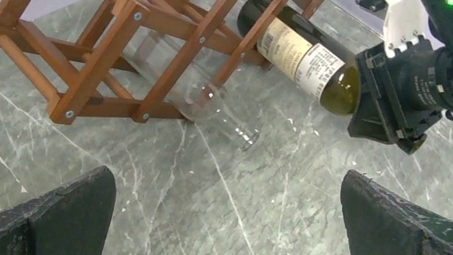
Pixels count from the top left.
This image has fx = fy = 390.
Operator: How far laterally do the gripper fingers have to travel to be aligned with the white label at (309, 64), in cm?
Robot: Should be 8.3 cm right.
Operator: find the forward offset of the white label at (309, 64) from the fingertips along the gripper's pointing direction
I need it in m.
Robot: About 0.274 m, forward only.
